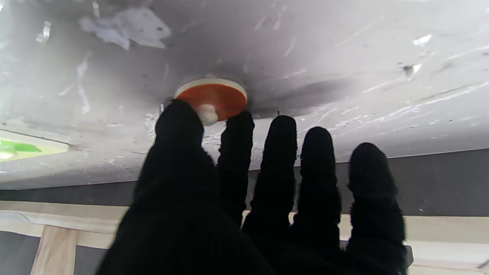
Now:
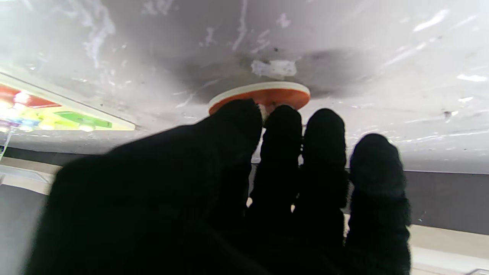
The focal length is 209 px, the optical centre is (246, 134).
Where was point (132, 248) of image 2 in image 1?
on the gripper
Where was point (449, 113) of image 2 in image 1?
[410, 68]
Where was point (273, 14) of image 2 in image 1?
out of view
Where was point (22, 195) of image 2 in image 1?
[5, 238]
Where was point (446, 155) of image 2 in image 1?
[433, 131]
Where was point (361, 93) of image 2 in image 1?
[281, 53]
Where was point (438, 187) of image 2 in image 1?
[434, 170]
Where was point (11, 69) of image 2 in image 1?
out of view
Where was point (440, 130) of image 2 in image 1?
[411, 98]
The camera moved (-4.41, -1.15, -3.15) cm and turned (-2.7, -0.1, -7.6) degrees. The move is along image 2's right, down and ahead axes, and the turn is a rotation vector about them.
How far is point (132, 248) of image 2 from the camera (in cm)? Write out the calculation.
Same point in image 1: it moves with the camera, so can't triangulate
Estimated depth: about 4.7 cm
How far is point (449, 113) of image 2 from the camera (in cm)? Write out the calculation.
Same point in image 1: (410, 68)
Lens distortion: small
Corrected for the turn = (410, 68) rotated by (2.7, 0.1, 7.6) degrees = (421, 80)
Parallax in y = 80 - 113 = -33 px
Pixels from centre = 80 - 134 = -54 px
Depth = (focal length * move down - pixels from centre * move ahead) / parallax = (209 * (-1.15) - (-54) * (-3.15)) / (-33) = (-240.35 - 170.1) / (-33) = -410.45 / (-33) = 12.4 cm
